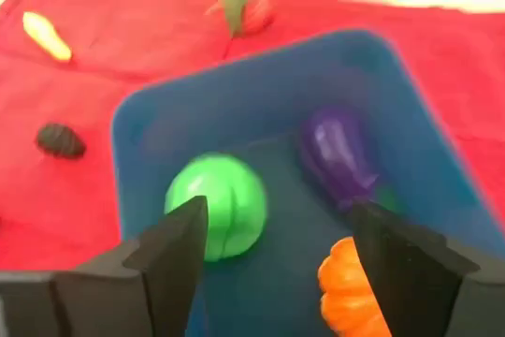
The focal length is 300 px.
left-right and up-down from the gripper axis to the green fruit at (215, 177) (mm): 24 to the left, 3 up
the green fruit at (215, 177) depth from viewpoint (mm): 137
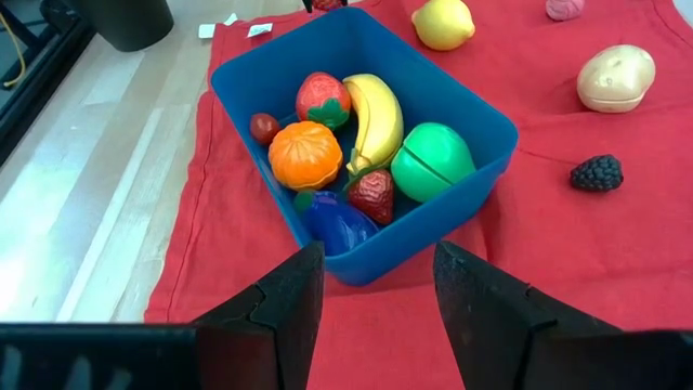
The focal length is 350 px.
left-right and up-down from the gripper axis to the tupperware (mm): 16 to the left, 76 up
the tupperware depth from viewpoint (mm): 289
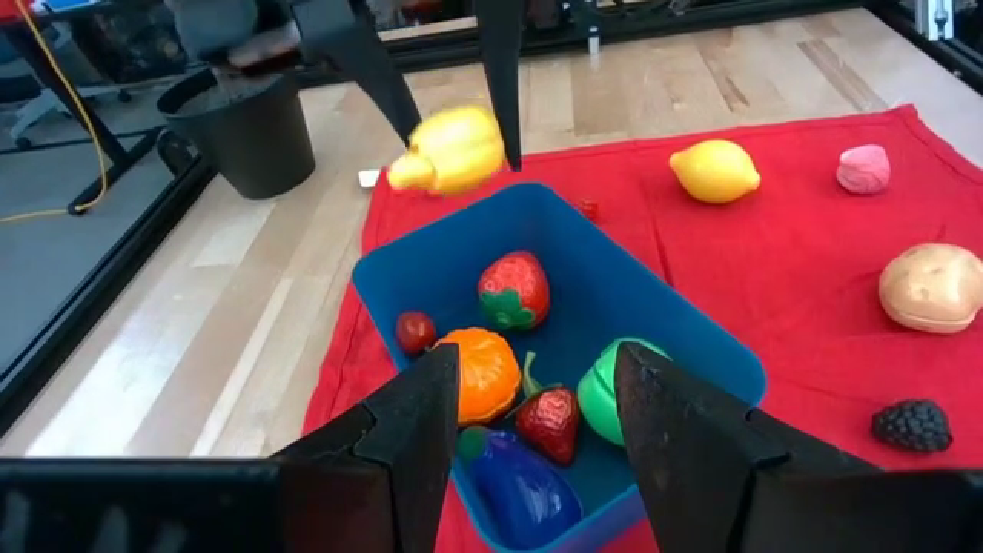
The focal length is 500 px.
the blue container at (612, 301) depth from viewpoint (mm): 281
